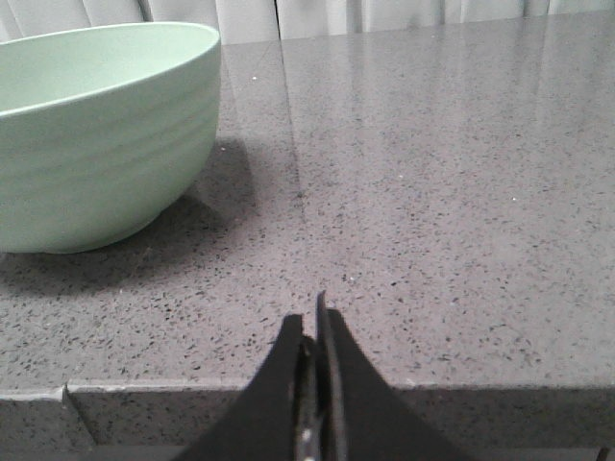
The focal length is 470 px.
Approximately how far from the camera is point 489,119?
383 millimetres

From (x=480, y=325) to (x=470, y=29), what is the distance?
573mm

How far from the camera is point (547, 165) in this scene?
1.012 ft

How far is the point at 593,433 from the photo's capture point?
0.592ft

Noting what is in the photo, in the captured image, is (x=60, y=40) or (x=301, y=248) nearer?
(x=301, y=248)

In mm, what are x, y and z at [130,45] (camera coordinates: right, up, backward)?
(-125, 125, -343)

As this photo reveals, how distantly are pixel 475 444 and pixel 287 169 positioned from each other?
214 mm

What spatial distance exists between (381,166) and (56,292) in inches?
8.45

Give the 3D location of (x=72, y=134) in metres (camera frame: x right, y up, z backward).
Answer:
(-0.094, 0.034, -0.194)

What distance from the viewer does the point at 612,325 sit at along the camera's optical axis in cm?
19.2

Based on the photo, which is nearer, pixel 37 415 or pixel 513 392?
pixel 513 392

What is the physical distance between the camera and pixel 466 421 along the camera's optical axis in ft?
0.601

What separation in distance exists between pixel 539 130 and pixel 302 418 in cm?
34.5

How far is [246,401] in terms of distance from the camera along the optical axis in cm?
7.6

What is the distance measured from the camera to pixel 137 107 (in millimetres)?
206

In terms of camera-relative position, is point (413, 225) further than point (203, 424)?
Yes

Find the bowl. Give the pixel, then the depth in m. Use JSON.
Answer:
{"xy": [97, 133], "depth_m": 0.200}

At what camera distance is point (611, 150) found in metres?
0.318
